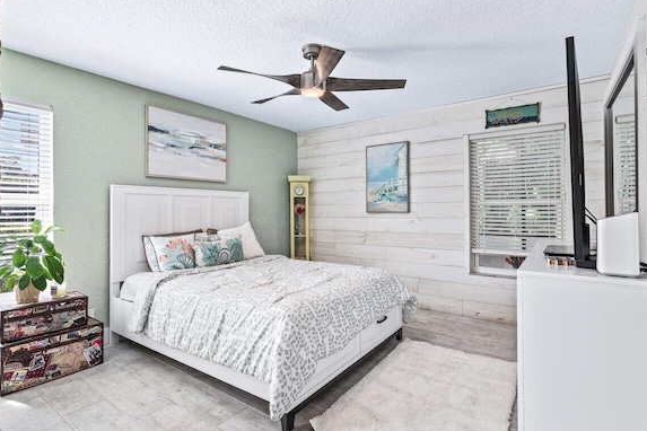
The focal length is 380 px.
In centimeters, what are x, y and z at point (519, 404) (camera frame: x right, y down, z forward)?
(72, 69, 139)

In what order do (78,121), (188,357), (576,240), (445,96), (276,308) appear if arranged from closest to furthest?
(576,240)
(276,308)
(188,357)
(78,121)
(445,96)

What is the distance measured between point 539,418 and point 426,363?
1.54 m

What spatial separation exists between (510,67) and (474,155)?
107cm

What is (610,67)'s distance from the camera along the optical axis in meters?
3.07

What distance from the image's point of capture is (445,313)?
409 centimetres

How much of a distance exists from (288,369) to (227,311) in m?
0.57

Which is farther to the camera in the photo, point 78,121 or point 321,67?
point 78,121

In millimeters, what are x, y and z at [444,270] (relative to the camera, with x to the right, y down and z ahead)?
(1328, 600, 4130)

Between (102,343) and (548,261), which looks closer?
(548,261)

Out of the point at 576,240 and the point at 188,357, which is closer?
the point at 576,240

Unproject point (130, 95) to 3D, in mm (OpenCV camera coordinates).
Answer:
(-1787, -1115, 3474)

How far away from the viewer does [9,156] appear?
2808 mm

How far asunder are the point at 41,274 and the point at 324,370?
79.0 inches

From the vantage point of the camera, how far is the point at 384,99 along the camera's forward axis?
393 cm

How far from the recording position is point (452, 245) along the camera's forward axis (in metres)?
4.07

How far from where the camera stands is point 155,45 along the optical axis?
2.73m

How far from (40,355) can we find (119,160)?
65.4 inches

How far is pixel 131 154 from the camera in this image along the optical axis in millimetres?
3491

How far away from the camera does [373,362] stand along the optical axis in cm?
293

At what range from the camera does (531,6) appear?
223cm

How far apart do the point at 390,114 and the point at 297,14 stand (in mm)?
2359

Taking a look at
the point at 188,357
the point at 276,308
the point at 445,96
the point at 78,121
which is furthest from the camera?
the point at 445,96
